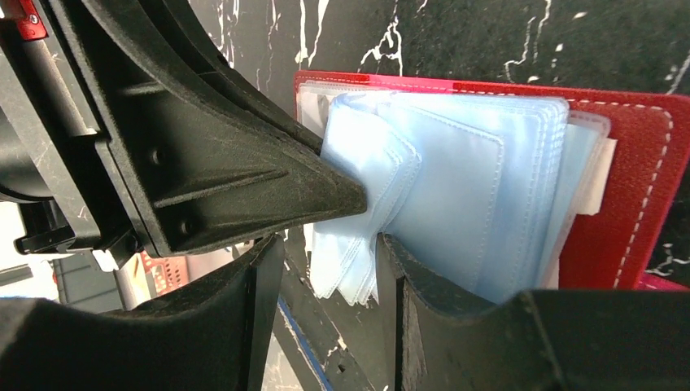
the spot at pixel 218,213 vs the spot at pixel 476,68 closest	The spot at pixel 476,68
the spot at pixel 622,155 vs the spot at pixel 400,39 closest	The spot at pixel 622,155
the spot at pixel 526,163 vs the spot at pixel 421,38 closest	The spot at pixel 526,163
camera-to-spot at pixel 150,39 distance	105 mm
point-to-point distance the spot at pixel 218,213–the spot at pixel 622,155	128 mm
